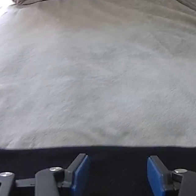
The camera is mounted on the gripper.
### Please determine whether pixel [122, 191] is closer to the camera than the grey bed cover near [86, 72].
Yes

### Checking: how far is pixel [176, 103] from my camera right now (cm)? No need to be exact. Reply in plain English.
Pixel [176, 103] lies at roughly 22 cm from the camera.

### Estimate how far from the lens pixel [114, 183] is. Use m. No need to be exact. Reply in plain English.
In this image, the depth of pixel [114, 183] is roughly 0.16 m.

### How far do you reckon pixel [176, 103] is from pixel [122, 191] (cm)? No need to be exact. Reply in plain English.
The segment joining pixel [176, 103] and pixel [122, 191] has a length of 11 cm.

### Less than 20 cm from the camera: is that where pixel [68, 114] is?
No

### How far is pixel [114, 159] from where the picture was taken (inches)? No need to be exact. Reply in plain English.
Pixel [114, 159] appears at a camera distance of 7 in.

